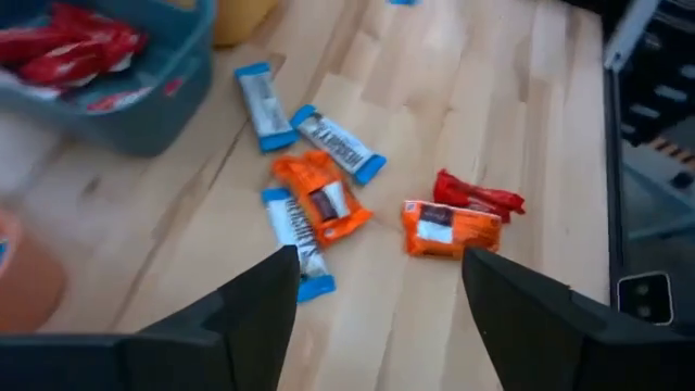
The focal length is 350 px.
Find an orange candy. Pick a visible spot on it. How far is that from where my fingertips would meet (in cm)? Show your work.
Where the fingertips would meet: pixel (383, 260), depth: about 11.0 cm
Orange candy: pixel (310, 174), depth: about 29.6 cm
Ahead = object depth - fingertip depth = 29.6 - 11.0 = 18.6 cm
Right of the fingertips: about -4.4 cm
Down from the fingertips: about -4.0 cm
Straight-line distance = sqrt(ahead^2 + right^2 + down^2) = sqrt(18.6^2 + (-4.4)^2 + (-4.0)^2) = 19.5 cm
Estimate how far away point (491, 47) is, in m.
0.429
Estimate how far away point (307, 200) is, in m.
0.285
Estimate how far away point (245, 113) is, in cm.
32.7
